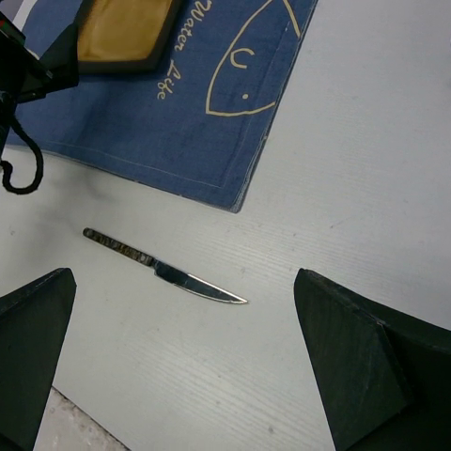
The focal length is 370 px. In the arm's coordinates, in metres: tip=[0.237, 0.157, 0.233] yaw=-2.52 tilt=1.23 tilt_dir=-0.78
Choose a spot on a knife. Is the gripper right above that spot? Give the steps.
Knife: pixel (188, 282)
Where the gripper would land: (289, 320)
Gap right in the picture ≈ -0.104 m
Gap up in the picture ≈ 0.044 m
Picture right, in the arm's axes = (cos(yaw), sin(yaw)) = (cos(-2.52), sin(-2.52)) = (-0.813, -0.582)
Picture up, in the arm's axes = (-sin(yaw), cos(yaw)) = (0.582, -0.813)
Move = gap right × picture right + gap up × picture up = -0.104 × (-0.813, -0.582) + 0.044 × (0.582, -0.813) = (0.110, 0.025) m
Target = tip + move = (0.237, 0.157) + (0.110, 0.025) = (0.347, 0.182) m
Length of the move = √(0.110² + 0.025²) = 0.113 m
Lined up (within 0.02 m)? 0.113 ≥ 0.02, so no
